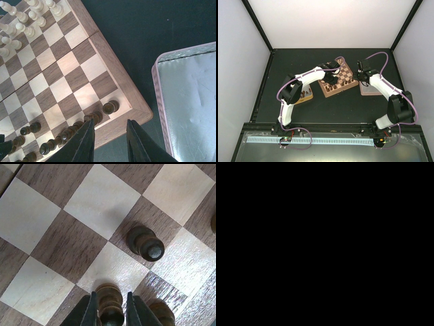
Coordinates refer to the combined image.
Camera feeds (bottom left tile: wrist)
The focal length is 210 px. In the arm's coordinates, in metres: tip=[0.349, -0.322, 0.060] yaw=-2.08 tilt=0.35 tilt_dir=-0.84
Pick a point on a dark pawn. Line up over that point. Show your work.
Dark pawn: at (111, 311)
Where the gripper would land: (110, 296)
Error right in the picture ≈ 0.000 m
Error up in the picture ≈ -0.004 m
Picture right, in the arm's axes = (cos(yaw), sin(yaw)) = (cos(-2.08), sin(-2.08)) = (-0.487, -0.873)
Picture up, in the arm's axes = (-sin(yaw), cos(yaw)) = (0.873, -0.487)
Move = error right × picture right + error up × picture up = 0.000 × (-0.487, -0.873) + (-0.004) × (0.873, -0.487) = (-0.003, 0.002) m
New position = tip + move = (0.349, -0.322) + (-0.003, 0.002) = (0.346, -0.320) m
Length of the move = √((-0.003)² + 0.002²) = 0.004 m
Lined up already (within 0.02 m)? 0.004 < 0.02, so yes
